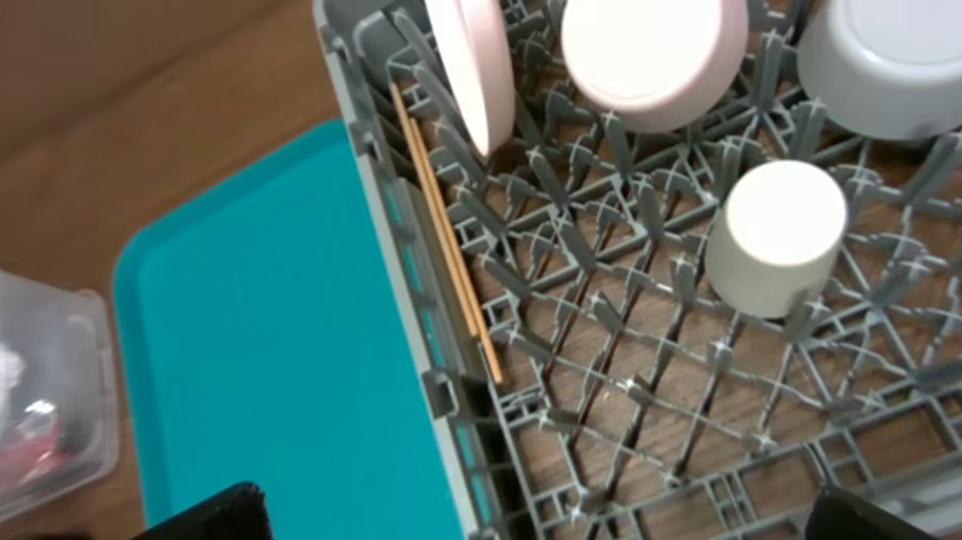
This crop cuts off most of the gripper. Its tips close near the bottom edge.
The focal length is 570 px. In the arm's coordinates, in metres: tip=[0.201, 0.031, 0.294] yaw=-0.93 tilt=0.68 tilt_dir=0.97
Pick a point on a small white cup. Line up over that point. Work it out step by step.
Small white cup: at (905, 58)
Spot straight below the gripper: (650, 453)
Gap right in the picture ≈ 0.148 m
Gap up in the picture ≈ 0.212 m
Picture right, in the arm's axes = (cos(yaw), sin(yaw)) = (cos(-0.93), sin(-0.93)) = (0.598, -0.802)
Picture up, in the arm's axes = (-sin(yaw), cos(yaw)) = (0.802, 0.598)
Move = gap right × picture right + gap up × picture up = 0.148 × (0.598, -0.802) + 0.212 × (0.802, 0.598) = (0.259, 0.008) m
Goal = tip + move = (0.201, 0.031) + (0.259, 0.008) = (0.460, 0.039) m
Length of the move = √(0.259² + 0.008²) = 0.259 m
Lined up already (within 0.02 m)? 0.259 ≥ 0.02, so no
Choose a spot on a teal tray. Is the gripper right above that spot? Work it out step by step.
Teal tray: at (275, 389)
Spot straight below the gripper: (650, 453)
Gap right in the picture ≈ -0.311 m
Gap up in the picture ≈ 0.046 m
Picture right, in the arm's axes = (cos(yaw), sin(yaw)) = (cos(-0.93), sin(-0.93)) = (0.598, -0.802)
Picture up, in the arm's axes = (-sin(yaw), cos(yaw)) = (0.802, 0.598)
Move = gap right × picture right + gap up × picture up = -0.311 × (0.598, -0.802) + 0.046 × (0.802, 0.598) = (-0.149, 0.277) m
Goal = tip + move = (0.201, 0.031) + (-0.149, 0.277) = (0.052, 0.308) m
Length of the move = √((-0.149)² + 0.277²) = 0.315 m
Lined up (within 0.02 m)? 0.315 ≥ 0.02, so no
